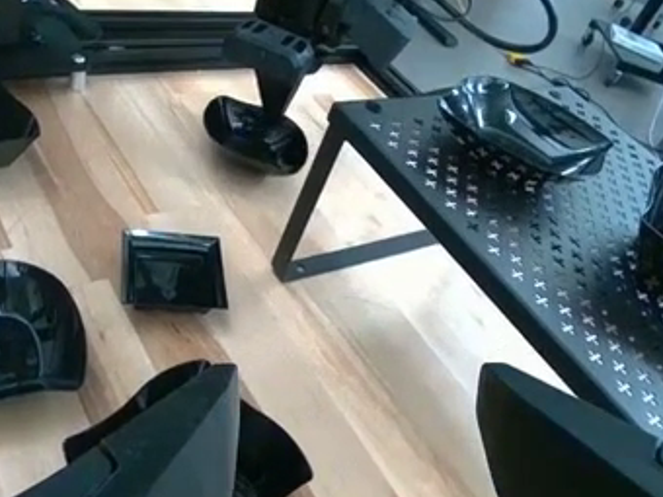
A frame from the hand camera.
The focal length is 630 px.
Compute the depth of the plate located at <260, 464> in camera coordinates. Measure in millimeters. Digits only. 303
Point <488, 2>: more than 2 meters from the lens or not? Yep.
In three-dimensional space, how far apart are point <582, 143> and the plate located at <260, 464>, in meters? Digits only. 0.243
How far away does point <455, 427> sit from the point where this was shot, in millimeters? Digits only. 388
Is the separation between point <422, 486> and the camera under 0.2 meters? Nope.
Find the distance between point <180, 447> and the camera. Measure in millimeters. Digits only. 72
